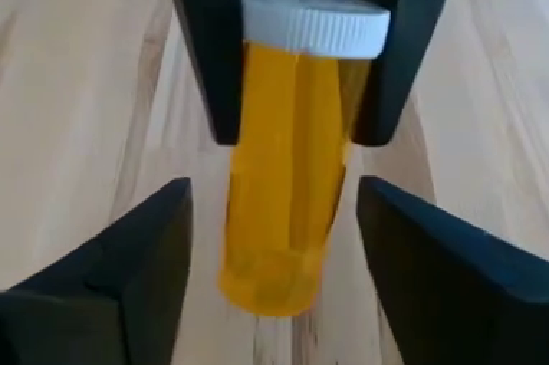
Right now, the translucent glossy orange plastic bottle is 43 mm from the gripper tips.
